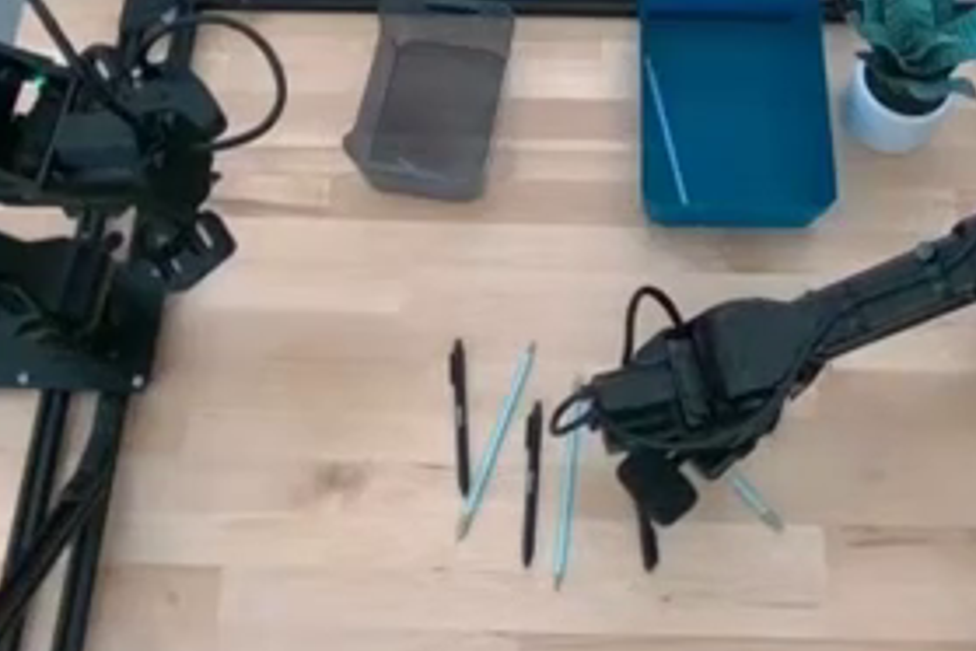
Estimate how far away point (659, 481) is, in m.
0.898
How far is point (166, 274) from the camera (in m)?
0.750
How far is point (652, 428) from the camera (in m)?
0.821
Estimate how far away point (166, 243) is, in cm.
75.1
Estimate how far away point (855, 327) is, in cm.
72.1
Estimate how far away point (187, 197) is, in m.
0.661
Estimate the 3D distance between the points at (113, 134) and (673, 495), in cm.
51.4
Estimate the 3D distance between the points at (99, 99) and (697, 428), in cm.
47.9
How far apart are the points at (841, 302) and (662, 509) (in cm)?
26.1
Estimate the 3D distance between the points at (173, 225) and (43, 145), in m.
0.133
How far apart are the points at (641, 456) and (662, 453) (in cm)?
1.7
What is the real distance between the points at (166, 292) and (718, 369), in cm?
37.8
